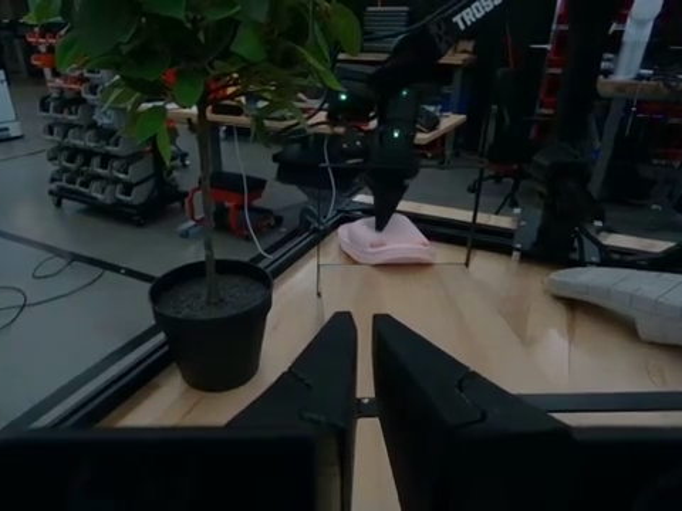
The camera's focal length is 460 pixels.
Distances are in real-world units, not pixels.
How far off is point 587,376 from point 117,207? 3.55 metres
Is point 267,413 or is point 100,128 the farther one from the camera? point 100,128
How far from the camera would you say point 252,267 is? 0.51 metres
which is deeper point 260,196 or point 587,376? point 260,196
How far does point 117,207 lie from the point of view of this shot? 3.42 metres
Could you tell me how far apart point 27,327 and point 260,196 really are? 1.75 metres
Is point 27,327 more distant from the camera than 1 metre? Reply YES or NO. YES
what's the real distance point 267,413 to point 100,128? 3.82 metres
